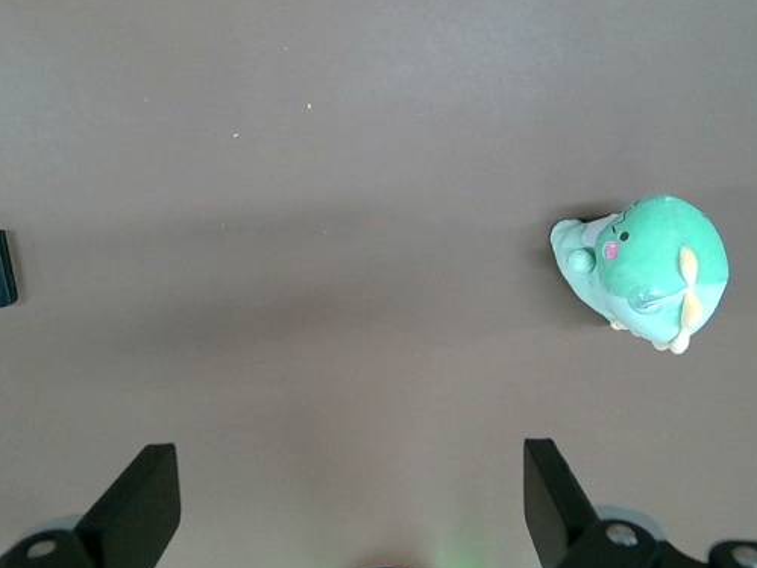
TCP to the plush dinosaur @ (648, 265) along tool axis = 30.8 centimeters
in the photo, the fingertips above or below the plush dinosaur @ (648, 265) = below
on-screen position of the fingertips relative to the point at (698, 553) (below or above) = above
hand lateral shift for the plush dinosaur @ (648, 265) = right 22.2 centimeters
